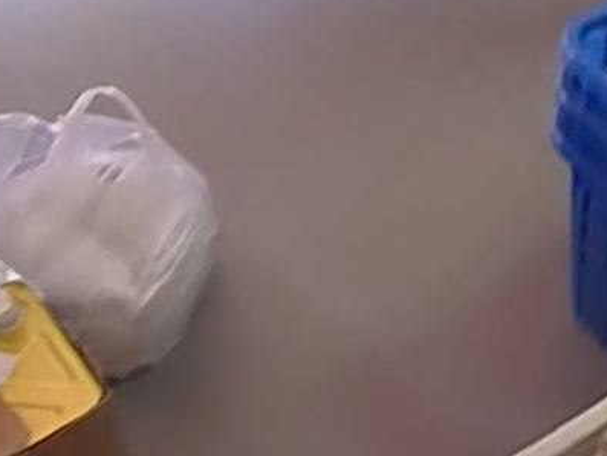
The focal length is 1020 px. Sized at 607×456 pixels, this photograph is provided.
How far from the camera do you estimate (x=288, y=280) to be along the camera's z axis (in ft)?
6.44

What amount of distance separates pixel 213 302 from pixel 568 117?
86.9 centimetres

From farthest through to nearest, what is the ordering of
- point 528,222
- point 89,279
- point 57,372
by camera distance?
point 528,222 > point 89,279 > point 57,372

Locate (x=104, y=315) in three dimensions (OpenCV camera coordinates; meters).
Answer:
(-0.308, 0.137, 1.590)

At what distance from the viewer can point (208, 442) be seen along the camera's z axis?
1.95 meters

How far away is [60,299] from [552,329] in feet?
3.05

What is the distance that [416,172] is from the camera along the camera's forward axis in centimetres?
204.3

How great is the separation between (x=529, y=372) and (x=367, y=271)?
1.239ft

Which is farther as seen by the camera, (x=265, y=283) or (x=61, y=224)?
(x=265, y=283)

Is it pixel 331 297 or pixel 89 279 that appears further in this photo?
pixel 331 297

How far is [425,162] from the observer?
6.728 ft

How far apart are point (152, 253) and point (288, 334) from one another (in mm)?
421

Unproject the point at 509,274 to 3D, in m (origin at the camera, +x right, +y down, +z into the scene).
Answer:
(0.392, 0.089, 1.928)

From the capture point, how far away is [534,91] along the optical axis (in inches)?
79.38

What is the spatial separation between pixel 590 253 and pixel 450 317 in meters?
0.53

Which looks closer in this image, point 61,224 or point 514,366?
point 61,224

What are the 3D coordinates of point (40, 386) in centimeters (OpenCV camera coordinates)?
(-31.1, 18.8, 121.6)

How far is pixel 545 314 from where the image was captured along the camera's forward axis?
195.2 centimetres

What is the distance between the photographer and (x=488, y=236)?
6.355 ft

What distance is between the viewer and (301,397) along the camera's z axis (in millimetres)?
1970

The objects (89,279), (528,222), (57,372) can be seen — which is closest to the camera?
(57,372)

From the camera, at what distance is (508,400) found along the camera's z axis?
1999 mm

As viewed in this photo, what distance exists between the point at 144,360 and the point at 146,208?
249 mm
